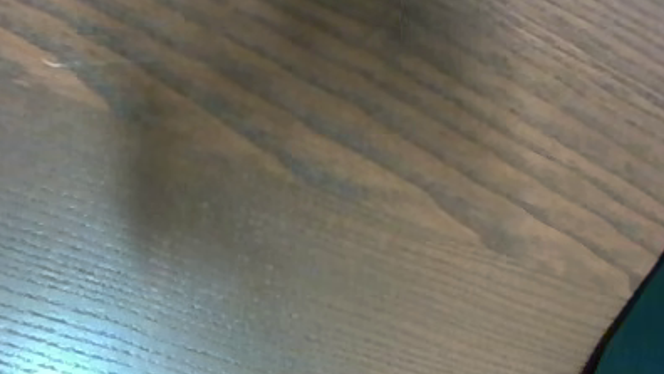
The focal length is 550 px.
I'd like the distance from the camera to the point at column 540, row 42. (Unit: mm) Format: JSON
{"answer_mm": 249}

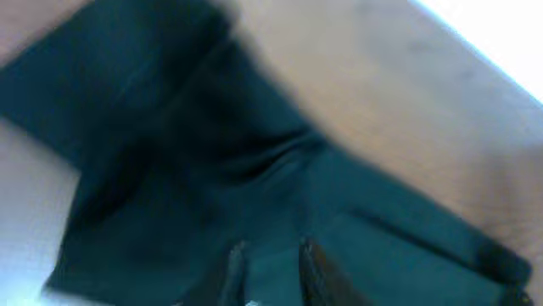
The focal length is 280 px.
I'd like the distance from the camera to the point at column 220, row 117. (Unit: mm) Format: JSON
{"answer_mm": 224}

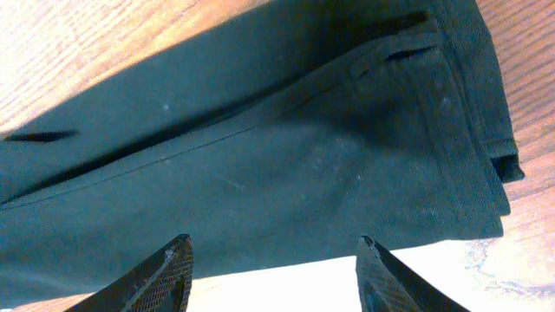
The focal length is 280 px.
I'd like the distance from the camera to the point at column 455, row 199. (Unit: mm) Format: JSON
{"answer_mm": 159}

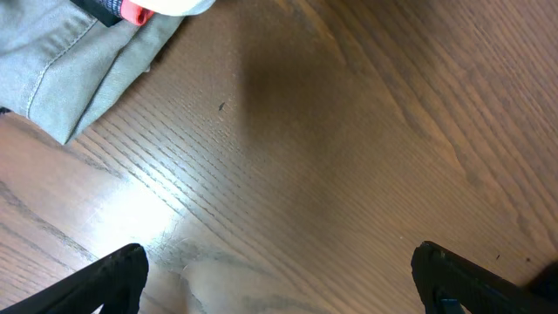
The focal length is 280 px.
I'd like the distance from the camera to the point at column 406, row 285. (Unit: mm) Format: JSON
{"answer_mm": 282}

